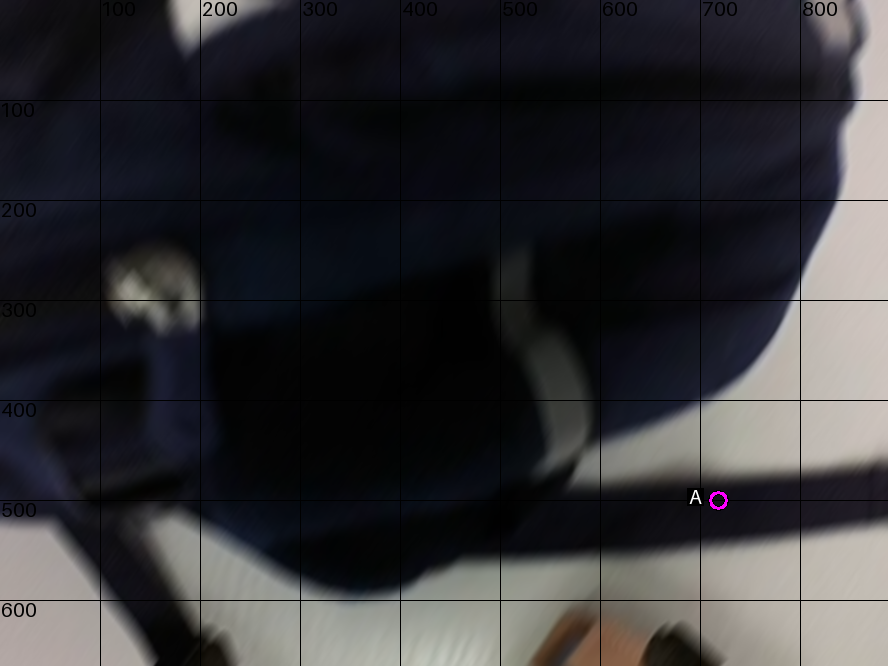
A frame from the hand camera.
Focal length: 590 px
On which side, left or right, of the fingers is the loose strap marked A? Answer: right
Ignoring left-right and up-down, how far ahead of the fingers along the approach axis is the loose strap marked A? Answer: 9.2 cm
